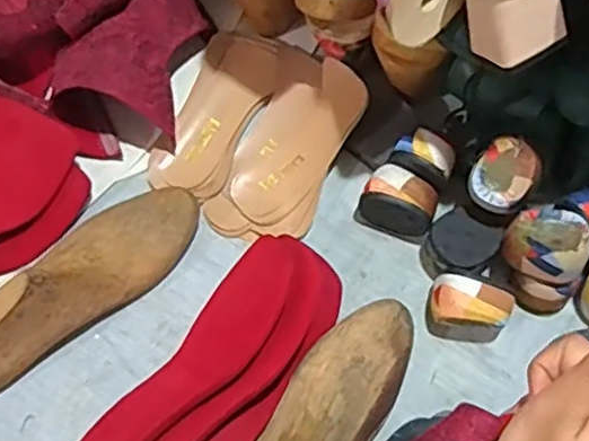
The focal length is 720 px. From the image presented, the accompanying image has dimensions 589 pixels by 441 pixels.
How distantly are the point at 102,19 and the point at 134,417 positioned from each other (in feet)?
1.061

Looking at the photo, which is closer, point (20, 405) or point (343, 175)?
point (20, 405)

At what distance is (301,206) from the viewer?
0.617 m

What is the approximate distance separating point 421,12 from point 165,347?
321 millimetres

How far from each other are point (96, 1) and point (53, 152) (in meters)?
0.127

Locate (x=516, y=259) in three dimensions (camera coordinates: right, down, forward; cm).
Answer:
(17.1, 3.1, 55.0)

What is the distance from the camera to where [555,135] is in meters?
0.593

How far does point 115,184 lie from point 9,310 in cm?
15.8

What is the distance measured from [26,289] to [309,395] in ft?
0.710

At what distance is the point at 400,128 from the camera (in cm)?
63.2

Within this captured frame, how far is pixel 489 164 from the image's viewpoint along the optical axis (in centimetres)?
56.2

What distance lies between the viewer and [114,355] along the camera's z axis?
0.579 m

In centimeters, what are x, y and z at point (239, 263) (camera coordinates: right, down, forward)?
(-4.4, 3.5, 58.1)

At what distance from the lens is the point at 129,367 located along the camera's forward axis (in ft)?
1.891

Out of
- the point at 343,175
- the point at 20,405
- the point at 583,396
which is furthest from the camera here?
the point at 343,175

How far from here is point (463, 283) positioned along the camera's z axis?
552 mm

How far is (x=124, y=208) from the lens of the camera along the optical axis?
0.607 meters

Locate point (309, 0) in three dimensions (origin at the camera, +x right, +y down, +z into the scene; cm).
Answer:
(1.2, -17.1, 57.3)

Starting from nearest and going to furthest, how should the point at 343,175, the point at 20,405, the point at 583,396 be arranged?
1. the point at 583,396
2. the point at 20,405
3. the point at 343,175

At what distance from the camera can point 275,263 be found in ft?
1.796

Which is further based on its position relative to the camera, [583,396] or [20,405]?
[20,405]

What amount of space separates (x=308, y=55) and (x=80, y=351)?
334 mm
